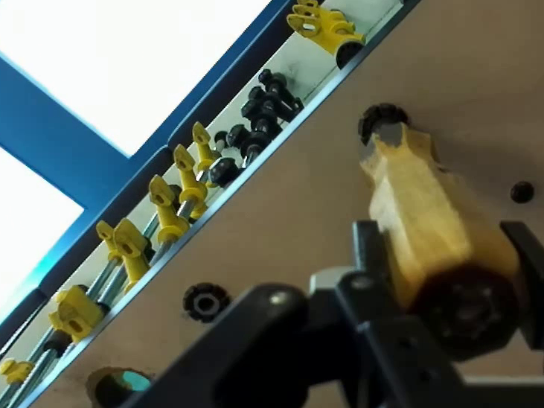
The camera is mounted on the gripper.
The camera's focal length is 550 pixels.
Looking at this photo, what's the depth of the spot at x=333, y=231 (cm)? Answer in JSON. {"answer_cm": 30.9}
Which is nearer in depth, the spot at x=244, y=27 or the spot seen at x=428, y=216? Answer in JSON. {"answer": "spot seen at x=428, y=216"}
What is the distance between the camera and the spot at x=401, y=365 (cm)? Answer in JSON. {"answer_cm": 8.9}
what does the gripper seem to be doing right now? it seems to be holding or reaching for a tan and dark piece above the brown surface.
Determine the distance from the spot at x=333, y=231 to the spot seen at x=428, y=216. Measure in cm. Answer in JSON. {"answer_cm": 16.5}
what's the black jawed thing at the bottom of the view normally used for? it's a gripper, used for grabbing and holding things.
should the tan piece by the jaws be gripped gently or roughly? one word gently
